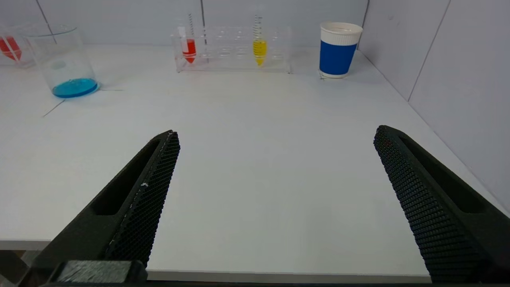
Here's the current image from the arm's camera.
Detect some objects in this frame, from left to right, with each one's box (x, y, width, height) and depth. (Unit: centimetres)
clear plastic cup: [22, 24, 77, 74]; 40.0 cm
clear test tube rack: [171, 27, 121, 46]; 56.1 cm
tube with red liquid: [178, 11, 18, 52]; 51.9 cm
tube with yellow liquid: [253, 14, 14, 52]; 51.3 cm
blue white paper cup: [320, 22, 43, 56]; 47.4 cm

